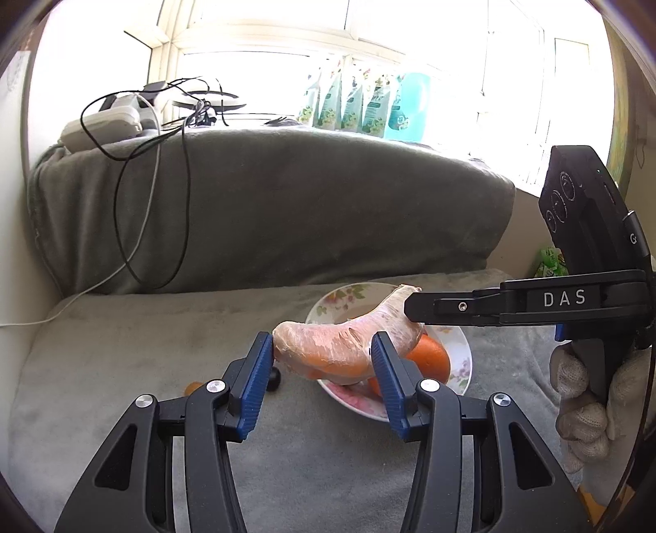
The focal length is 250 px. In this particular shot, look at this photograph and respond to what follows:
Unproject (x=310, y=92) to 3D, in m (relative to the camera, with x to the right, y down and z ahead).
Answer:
(-0.033, -0.468, 0.534)

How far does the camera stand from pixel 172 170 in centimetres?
22.0

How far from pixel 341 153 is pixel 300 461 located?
0.312m

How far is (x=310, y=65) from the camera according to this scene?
506 millimetres

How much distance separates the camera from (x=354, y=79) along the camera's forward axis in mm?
552

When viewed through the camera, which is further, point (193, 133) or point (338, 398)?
point (193, 133)

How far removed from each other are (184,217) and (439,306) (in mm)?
273

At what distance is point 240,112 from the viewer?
2.657ft

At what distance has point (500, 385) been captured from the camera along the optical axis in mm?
221

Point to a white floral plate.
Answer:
[461,357]

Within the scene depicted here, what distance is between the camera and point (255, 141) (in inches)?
9.29

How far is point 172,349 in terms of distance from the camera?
0.720 feet

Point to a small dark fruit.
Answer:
(274,379)

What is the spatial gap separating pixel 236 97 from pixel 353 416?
865mm

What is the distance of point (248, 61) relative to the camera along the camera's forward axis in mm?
702

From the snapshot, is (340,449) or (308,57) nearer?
(340,449)

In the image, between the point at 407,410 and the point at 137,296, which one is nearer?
the point at 407,410

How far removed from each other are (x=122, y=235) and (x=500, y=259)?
75.3 cm

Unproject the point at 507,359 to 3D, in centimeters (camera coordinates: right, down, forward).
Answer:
(24.5, 11.6, 25.3)

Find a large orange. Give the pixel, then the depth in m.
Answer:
[431,361], 0.179 m

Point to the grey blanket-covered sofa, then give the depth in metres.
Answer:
[123, 357], 0.192 metres
